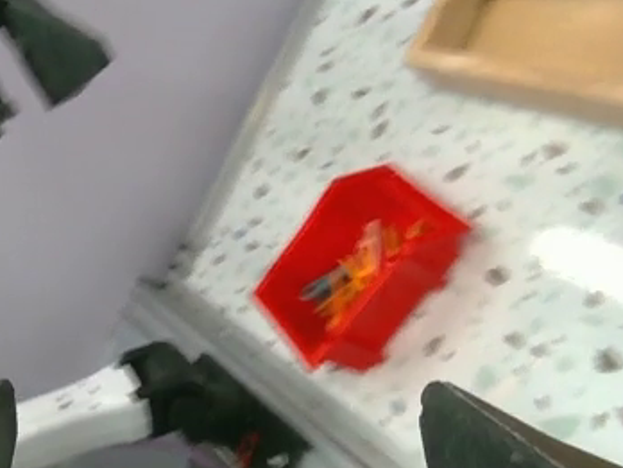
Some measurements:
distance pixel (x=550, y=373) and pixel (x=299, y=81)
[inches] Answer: 18.7 in
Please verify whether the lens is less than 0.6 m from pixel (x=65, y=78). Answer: yes
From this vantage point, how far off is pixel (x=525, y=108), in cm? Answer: 65.4 cm
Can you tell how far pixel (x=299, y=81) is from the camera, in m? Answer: 0.878 m
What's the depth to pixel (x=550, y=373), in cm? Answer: 55.6 cm
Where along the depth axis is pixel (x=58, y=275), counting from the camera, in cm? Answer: 87.1 cm
